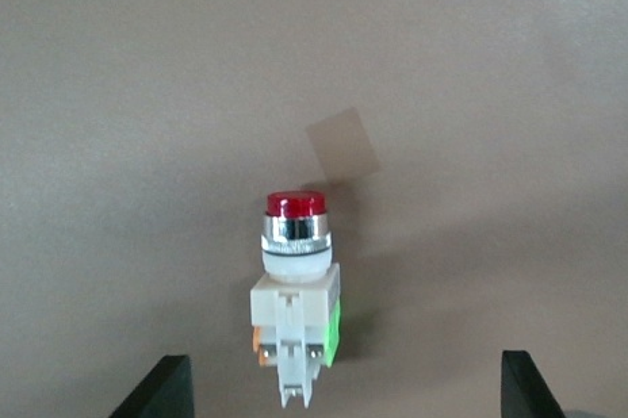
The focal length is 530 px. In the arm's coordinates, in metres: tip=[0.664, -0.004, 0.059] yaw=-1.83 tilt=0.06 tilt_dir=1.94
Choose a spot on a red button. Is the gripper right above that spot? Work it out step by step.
Red button: pixel (290, 202)
Going straight down, the gripper lands at: (368, 286)
Gap right in the image ≈ -0.027 m
Gap up in the image ≈ 0.044 m
Image right, in the arm's axes = (cos(yaw), sin(yaw)) = (cos(-1.83), sin(-1.83)) = (-0.256, -0.967)
Image up, in the arm's axes = (-sin(yaw), cos(yaw)) = (0.967, -0.256)
Move = gap right · image right + gap up · image up = -0.027 · (-0.256, -0.967) + 0.044 · (0.967, -0.256) = (0.049, 0.015) m
Target = tip + move = (0.664, -0.004) + (0.049, 0.015) = (0.713, 0.011) m
Length of the move = √(0.049² + 0.015²) = 0.051 m
Lined up (within 0.02 m)? 0.051 ≥ 0.02, so no
